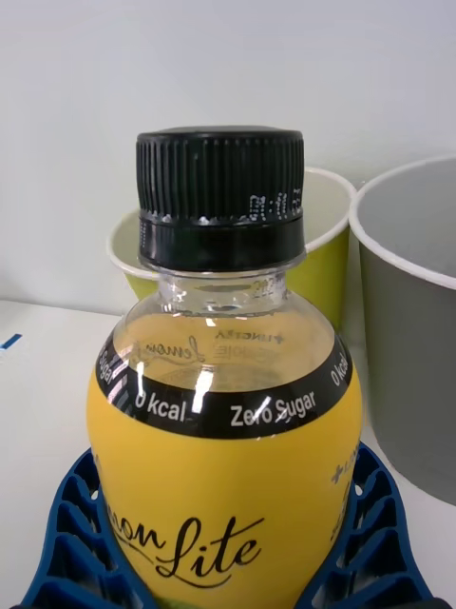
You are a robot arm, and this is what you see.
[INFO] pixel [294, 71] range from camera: 12.3 inches
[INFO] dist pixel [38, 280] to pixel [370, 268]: 24.1 inches
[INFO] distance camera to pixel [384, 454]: 13.8 inches
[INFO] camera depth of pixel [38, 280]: 26.5 inches
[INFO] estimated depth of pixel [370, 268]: 9.3 inches
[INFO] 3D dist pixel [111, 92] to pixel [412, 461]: 17.9 inches
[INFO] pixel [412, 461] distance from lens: 12.0 inches
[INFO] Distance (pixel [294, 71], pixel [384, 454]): 13.9 inches
